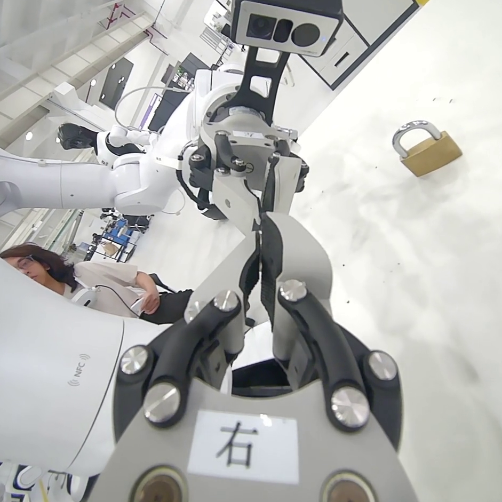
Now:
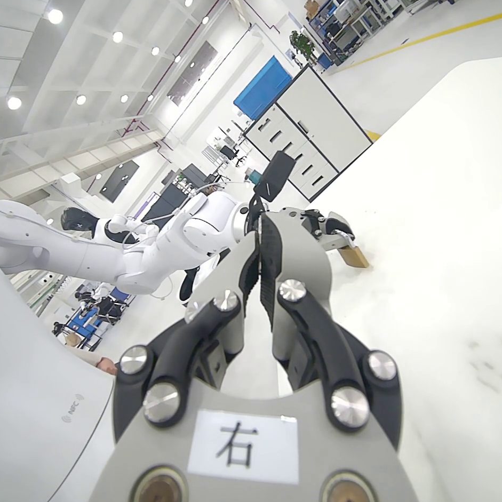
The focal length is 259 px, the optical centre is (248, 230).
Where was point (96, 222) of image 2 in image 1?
[95, 137]
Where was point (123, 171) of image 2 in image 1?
[118, 72]
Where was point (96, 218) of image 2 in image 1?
[95, 133]
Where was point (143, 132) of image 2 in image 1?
[129, 19]
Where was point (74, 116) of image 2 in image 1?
[49, 12]
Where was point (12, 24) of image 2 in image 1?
out of view
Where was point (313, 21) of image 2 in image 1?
out of view
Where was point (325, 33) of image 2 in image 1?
out of view
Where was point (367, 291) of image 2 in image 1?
[438, 229]
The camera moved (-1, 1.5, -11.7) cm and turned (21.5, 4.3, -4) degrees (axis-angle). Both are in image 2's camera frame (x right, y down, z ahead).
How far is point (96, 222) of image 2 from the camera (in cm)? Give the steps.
In image 1: (95, 137)
Lens distortion: too large to triangulate
Depth ≈ 169.4 cm
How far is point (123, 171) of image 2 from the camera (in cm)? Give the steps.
In image 1: (118, 72)
Lens distortion: too large to triangulate
Depth ≈ 540.6 cm
